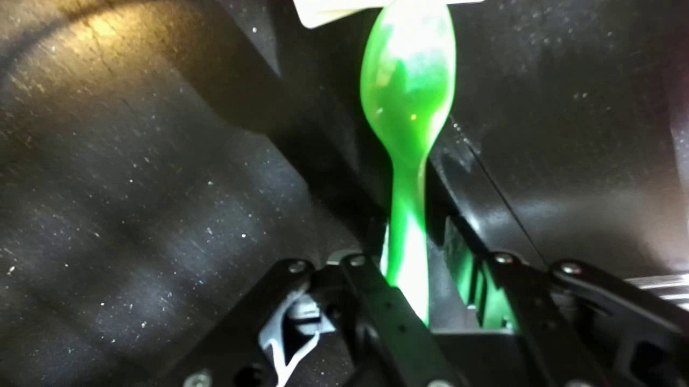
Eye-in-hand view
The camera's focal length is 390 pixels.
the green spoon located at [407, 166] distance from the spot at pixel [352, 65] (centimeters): 4.0
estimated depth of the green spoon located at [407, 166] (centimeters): 13.9
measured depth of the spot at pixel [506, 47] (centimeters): 13.8
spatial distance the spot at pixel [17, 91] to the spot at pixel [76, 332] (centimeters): 10.8
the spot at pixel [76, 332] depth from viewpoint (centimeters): 17.8
